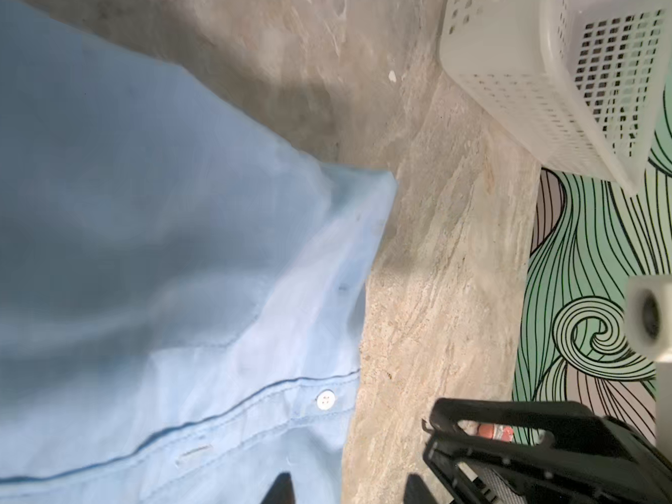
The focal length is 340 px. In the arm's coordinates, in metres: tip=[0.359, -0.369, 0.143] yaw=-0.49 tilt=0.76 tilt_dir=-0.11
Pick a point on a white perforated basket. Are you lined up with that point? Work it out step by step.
White perforated basket: at (525, 90)
Where the gripper would land if lowered vertically: (235, 392)
Error right in the image ≈ 0.239 m
Error up in the image ≈ 0.159 m
Image right, in the arm's axes = (cos(yaw), sin(yaw)) = (cos(-0.49), sin(-0.49)) = (0.882, -0.471)
Image up, in the arm's axes = (-sin(yaw), cos(yaw)) = (0.471, 0.882)
Move = error right · image right + error up · image up = 0.239 · (0.882, -0.471) + 0.159 · (0.471, 0.882) = (0.286, 0.028) m
New position = tip + move = (0.359, -0.369) + (0.286, 0.028) = (0.645, -0.341) m
Distance to move = √(0.286² + 0.028²) = 0.287 m
Lined up (within 0.02 m)? 0.287 ≥ 0.02, so no
